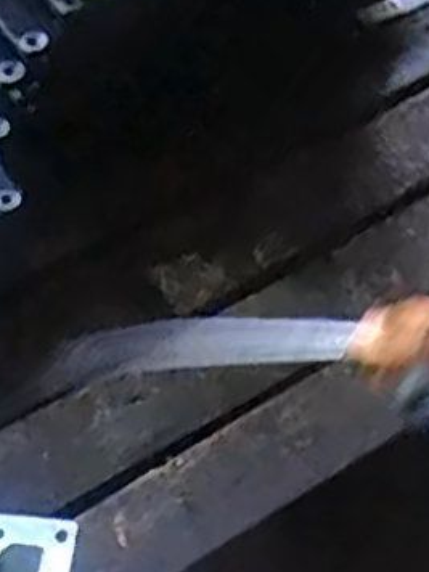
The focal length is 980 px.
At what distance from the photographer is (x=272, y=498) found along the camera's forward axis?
0.714 metres

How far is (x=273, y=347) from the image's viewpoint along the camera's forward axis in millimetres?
480

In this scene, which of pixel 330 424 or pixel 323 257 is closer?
pixel 330 424

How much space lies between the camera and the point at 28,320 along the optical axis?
2.730ft

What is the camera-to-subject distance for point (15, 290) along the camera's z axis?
83.2 cm

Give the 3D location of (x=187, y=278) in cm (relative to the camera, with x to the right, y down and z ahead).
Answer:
(-2.3, -0.6, 80.6)

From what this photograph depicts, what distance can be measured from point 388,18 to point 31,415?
0.529m

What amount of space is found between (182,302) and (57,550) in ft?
0.838

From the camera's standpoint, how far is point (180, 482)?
0.699 metres

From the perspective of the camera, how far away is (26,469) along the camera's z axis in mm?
704

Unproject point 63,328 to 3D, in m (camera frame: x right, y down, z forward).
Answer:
(-0.130, 0.037, 0.836)

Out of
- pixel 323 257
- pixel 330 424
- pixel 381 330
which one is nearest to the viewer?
pixel 381 330

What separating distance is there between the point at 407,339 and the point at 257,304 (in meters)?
0.357

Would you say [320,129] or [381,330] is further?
[320,129]

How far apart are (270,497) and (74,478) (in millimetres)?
143

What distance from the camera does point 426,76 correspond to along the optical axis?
96.1 centimetres

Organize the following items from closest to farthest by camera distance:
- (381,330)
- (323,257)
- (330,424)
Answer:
1. (381,330)
2. (330,424)
3. (323,257)

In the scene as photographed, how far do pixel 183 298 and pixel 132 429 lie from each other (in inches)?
5.65

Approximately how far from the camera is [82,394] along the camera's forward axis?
0.715 meters

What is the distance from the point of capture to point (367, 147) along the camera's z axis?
896 millimetres

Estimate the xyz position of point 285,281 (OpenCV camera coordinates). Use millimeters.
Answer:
(56, -3, 803)

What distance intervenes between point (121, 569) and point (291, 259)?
28.9cm
